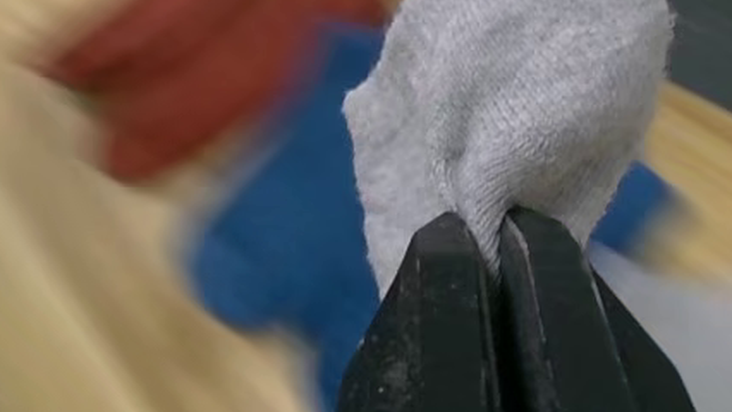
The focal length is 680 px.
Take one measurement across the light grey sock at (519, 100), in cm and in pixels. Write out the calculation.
Physical span ≈ 4.5 cm
Endpoints: (389, 29), (631, 162)
Apparent span = sqrt((631 - 389)^2 + (162 - 29)^2) = 276 px
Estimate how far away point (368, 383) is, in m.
0.07
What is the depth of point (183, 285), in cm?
29.7
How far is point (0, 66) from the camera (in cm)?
40.8
